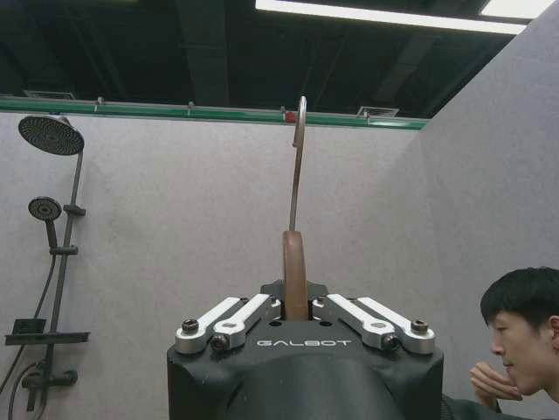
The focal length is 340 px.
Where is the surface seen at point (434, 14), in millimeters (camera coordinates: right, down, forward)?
(1469, -1816, 3114)

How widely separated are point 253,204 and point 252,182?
0.391 ft

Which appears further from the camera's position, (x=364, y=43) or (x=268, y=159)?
(x=364, y=43)

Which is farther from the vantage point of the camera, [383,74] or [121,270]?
[383,74]

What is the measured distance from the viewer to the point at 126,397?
1.42 m

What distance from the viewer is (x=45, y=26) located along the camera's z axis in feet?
11.90

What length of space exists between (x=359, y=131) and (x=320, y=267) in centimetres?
75.8

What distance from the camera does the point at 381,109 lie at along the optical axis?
4.28m

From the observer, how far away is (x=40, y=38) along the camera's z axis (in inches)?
132.05

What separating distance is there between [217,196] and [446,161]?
1184 millimetres

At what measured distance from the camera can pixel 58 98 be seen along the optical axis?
3823mm

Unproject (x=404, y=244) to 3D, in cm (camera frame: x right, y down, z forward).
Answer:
(68.1, 17.2, 178.8)

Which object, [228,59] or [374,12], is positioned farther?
[228,59]

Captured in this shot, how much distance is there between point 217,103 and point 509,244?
3.56 meters

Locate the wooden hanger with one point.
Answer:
[294,267]

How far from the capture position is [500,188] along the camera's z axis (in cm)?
138.1

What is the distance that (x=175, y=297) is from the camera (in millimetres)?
1564

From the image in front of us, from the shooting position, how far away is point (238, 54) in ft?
13.45
